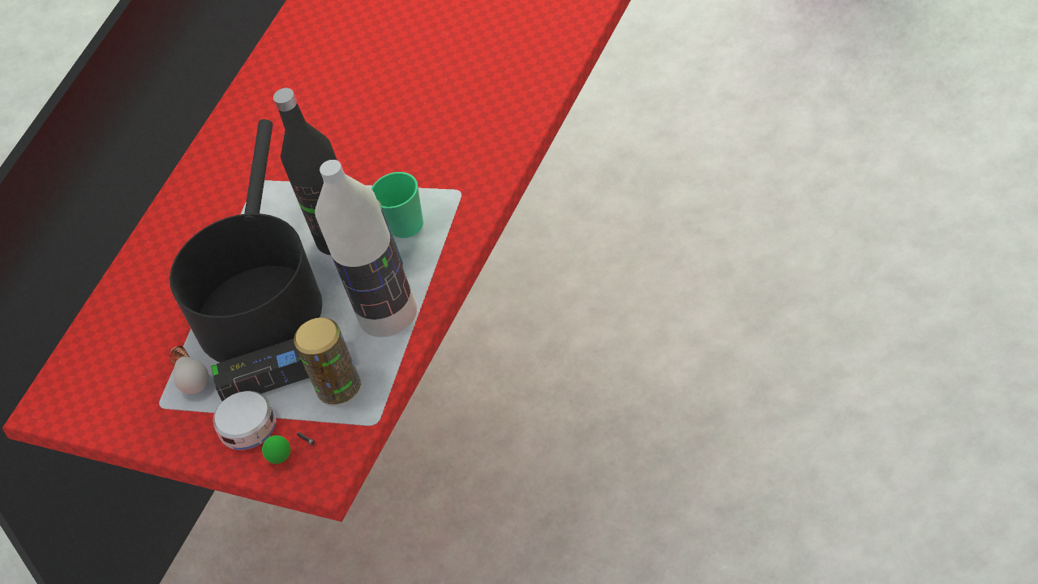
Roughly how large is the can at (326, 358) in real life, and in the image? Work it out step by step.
Actual size: about 13.0 cm
Endpoints: (310, 320), (344, 401)
Apparent size = sqrt((344 - 310)^2 + (401 - 320)^2) = 88 px
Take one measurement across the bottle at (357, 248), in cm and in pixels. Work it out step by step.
Actual size: about 8.6 cm
Endpoints: (332, 258), (390, 236)
Apparent size = sqrt((390 - 332)^2 + (258 - 236)^2) = 62 px
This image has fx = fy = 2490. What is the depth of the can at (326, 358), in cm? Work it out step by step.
Depth = focal length * actual size / apparent size = 2490 * 13.0 / 88 = 367.8 cm
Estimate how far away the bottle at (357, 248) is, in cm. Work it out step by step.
Depth = focal length * actual size / apparent size = 2490 * 8.6 / 62 = 345.4 cm
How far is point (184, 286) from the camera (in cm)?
365.6
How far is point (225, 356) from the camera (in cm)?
361.2
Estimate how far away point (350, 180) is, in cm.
342.3
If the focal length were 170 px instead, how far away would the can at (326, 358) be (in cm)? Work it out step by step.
Depth = focal length * actual size / apparent size = 170 * 13.0 / 88 = 25.1 cm
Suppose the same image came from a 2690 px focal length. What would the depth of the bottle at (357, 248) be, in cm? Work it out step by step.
Depth = focal length * actual size / apparent size = 2690 * 8.6 / 62 = 373.1 cm
